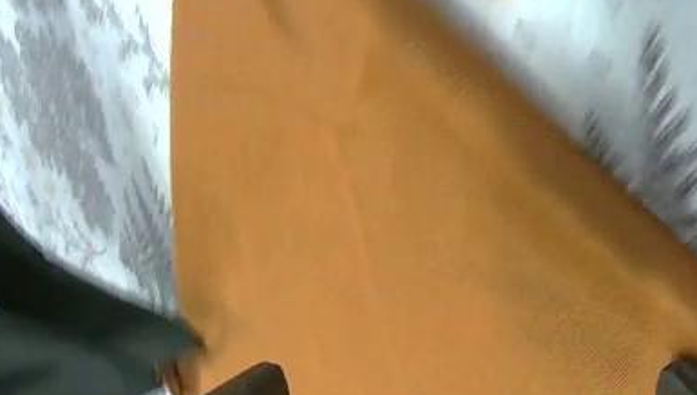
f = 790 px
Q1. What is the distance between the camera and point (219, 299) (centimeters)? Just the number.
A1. 30.4

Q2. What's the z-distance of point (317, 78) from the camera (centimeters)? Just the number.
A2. 20.7

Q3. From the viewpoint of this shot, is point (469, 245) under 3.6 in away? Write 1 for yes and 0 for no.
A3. 0

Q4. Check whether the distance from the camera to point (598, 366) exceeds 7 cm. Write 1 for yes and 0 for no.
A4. 1

